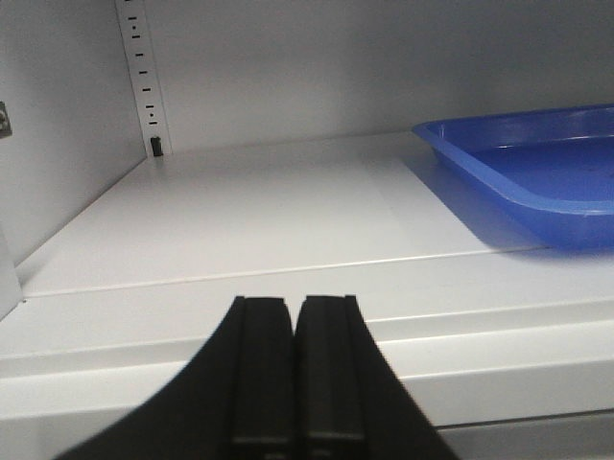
farther from camera: point x=22, y=419 than point x=438, y=210? Yes or no? -> no
Work out how far point x=526, y=21 is from the camera's viewpoint. Report lengths in cm. -> 55.7 cm
Please determine whether point x=574, y=339 is closer to the camera than point x=247, y=342. Yes or no? -> no
What's the distance to point x=115, y=343 from the camera position in cm? -> 19.9 cm
What's the distance from my viewpoint to point x=597, y=411 in cm? -> 17.7 cm
